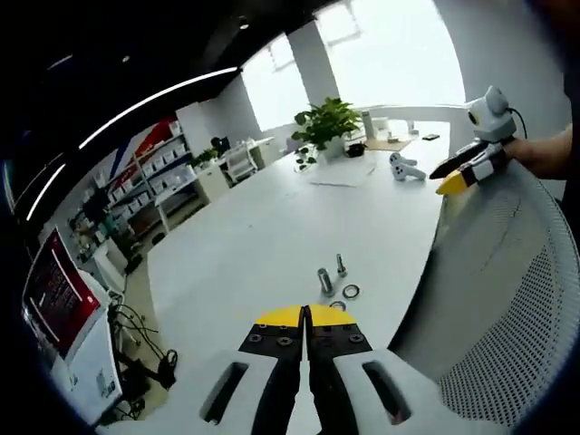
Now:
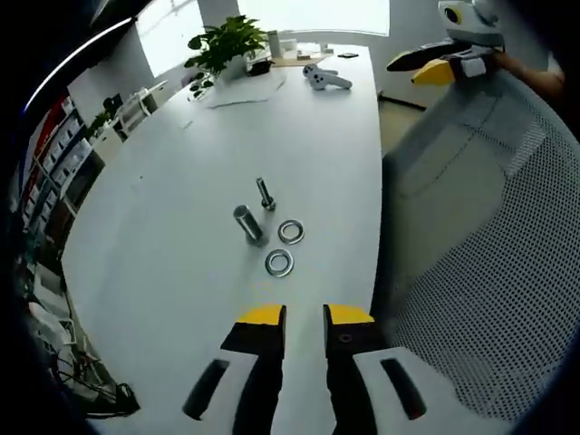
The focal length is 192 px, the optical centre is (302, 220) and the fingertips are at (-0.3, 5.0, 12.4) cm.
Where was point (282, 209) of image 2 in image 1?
[349, 277]
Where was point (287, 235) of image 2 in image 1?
[348, 293]
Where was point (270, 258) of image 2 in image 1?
[332, 305]
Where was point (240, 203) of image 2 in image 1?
[322, 266]
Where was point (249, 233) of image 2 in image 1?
[324, 286]
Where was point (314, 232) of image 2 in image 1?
[366, 294]
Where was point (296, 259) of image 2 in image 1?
[349, 309]
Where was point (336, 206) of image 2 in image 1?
[387, 280]
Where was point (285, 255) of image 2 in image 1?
[343, 305]
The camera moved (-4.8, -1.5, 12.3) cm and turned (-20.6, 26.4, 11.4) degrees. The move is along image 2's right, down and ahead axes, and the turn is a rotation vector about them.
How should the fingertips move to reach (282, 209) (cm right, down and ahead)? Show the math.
In image 1: (349, 277)
Lens distortion: too large to triangulate
Depth by eye ≈ 28.2 cm
Right of the camera = (x - centre x) · depth / focal length = (282 - 302) · 28.2 / 192 = -2.9 cm
Down from the camera = (y - centre y) · depth / focal length = (209 - 220) · 28.2 / 192 = -1.6 cm
Offset = (right, down, depth) - fingertips = (-2.9, -1.6, 28.2) - (-0.3, 5.0, 12.4) = (-2.6, -6.6, 15.8) cm
Between the fingers? no
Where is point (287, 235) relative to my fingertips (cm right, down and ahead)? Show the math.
In image 1: (348, 293)
Lens distortion: too large to triangulate
Depth by eye ≈ 25.9 cm
Right of the camera = (x - centre x) · depth / focal length = (287 - 302) · 25.9 / 192 = -2.0 cm
Down from the camera = (y - centre y) · depth / focal length = (235 - 220) · 25.9 / 192 = 2.0 cm
Offset = (right, down, depth) - fingertips = (-2.0, 2.0, 25.9) - (-0.3, 5.0, 12.4) = (-1.7, -3.0, 13.5) cm
Between the fingers? no
